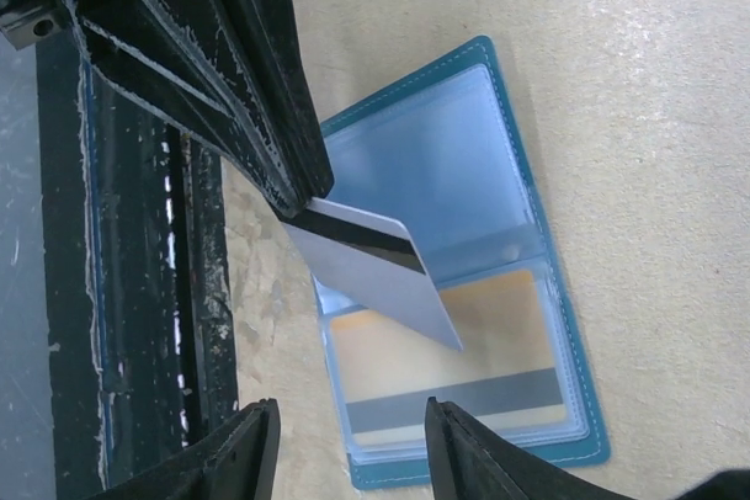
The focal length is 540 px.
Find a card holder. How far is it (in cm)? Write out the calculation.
Location: (424, 145)
Edges: (318, 307), (552, 246)
Size in pixels = √((552 - 318)² + (307 - 246)²) = 242 px
Physical size ≈ 9.9 cm
Depth = focal length × physical size / size in pixels = 540 × 9.9 / 242 = 22.1 cm
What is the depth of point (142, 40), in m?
0.146
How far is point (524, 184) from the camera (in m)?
0.189
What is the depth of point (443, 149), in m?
0.201
